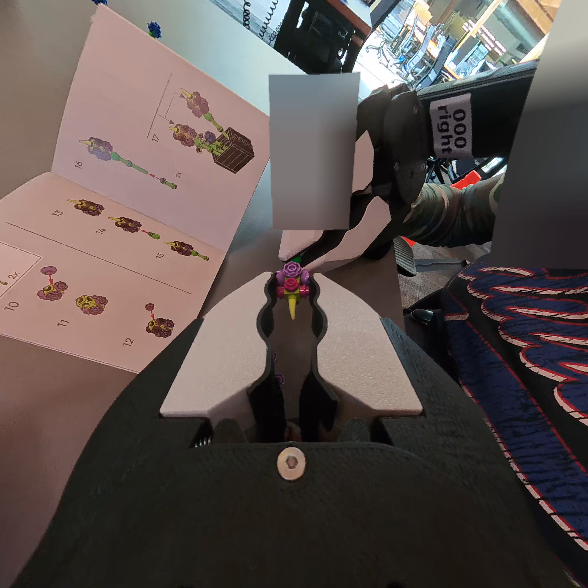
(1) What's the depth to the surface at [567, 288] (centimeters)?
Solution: 19.5 cm
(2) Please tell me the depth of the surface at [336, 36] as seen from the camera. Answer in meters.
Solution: 1.505 m
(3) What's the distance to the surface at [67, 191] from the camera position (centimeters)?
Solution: 15.8 cm
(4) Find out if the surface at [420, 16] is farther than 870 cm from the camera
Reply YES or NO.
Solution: NO
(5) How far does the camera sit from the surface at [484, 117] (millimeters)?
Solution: 148 mm
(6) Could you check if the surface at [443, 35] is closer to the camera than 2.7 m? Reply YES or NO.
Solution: NO
